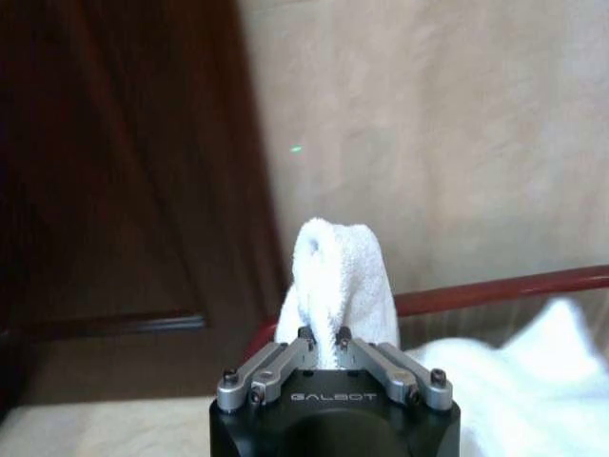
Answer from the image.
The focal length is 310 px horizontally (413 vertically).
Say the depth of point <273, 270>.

~378 mm

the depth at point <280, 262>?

~375 mm

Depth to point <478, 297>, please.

~331 mm

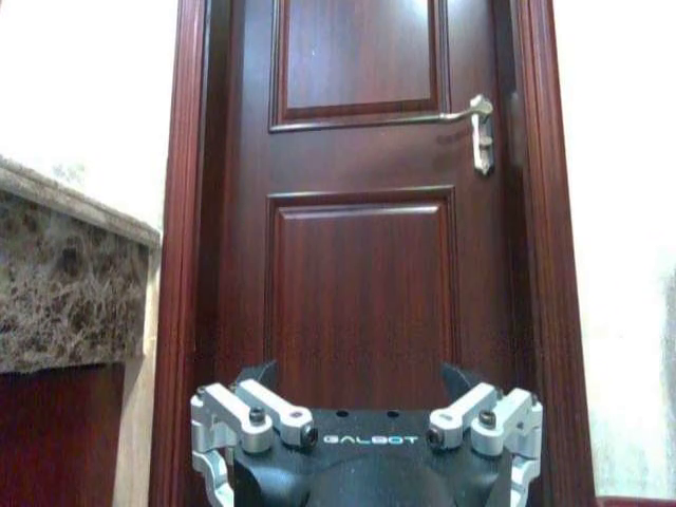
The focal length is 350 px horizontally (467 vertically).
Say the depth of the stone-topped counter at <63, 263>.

~553 mm

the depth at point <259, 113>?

~907 mm

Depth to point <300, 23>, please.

~929 mm

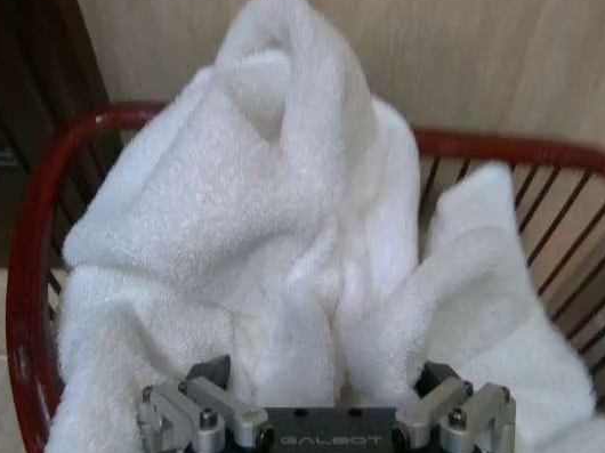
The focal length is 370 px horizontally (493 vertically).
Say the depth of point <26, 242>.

~216 mm

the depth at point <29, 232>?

~219 mm

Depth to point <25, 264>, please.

~209 mm

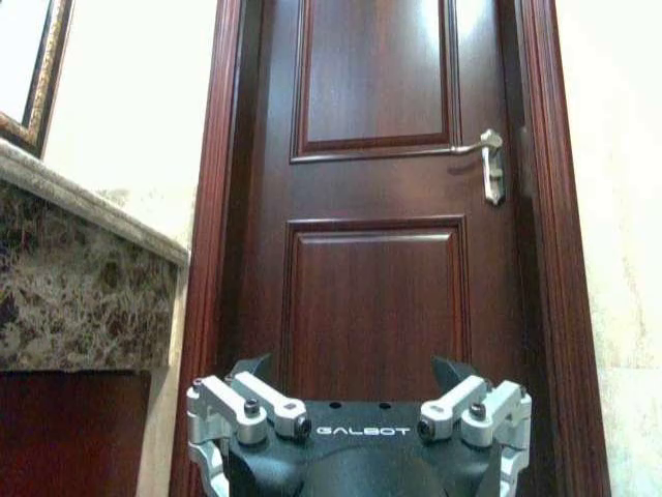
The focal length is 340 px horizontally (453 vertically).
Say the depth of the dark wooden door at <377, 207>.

~879 mm

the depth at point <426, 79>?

~927 mm

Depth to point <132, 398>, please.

~704 mm

